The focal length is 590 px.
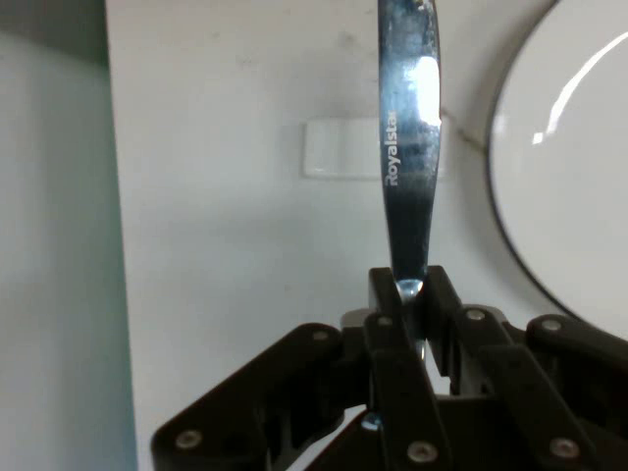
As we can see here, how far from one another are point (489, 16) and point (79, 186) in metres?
0.32

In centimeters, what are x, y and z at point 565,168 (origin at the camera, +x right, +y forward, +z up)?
(11.9, 28.5, 3.2)

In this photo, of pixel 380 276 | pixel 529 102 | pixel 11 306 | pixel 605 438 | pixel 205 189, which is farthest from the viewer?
pixel 11 306

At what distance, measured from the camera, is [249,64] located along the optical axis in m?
0.34

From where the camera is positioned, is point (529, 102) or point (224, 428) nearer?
point (224, 428)

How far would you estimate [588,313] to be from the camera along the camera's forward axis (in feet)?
0.92

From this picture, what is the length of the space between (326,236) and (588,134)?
140 mm

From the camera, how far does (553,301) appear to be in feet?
0.95

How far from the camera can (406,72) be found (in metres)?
0.17

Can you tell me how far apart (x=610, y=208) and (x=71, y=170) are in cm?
36.8

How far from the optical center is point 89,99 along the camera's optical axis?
0.47m

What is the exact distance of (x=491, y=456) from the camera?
0.329ft

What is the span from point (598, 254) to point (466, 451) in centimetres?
21.5

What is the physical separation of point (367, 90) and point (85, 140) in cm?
25.1

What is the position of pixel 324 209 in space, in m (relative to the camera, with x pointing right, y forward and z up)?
(0.005, 0.328, 0.014)

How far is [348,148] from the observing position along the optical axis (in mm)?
310

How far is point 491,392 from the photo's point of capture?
0.12 metres

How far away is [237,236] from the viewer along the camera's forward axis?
0.34 m

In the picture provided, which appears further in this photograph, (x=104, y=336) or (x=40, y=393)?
(x=104, y=336)

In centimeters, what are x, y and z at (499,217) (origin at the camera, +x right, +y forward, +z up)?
(8.8, 28.3, 0.8)

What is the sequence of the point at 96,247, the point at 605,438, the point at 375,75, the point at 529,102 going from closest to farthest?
the point at 605,438, the point at 529,102, the point at 375,75, the point at 96,247

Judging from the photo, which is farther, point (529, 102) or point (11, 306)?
point (11, 306)

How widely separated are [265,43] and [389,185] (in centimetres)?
18.3
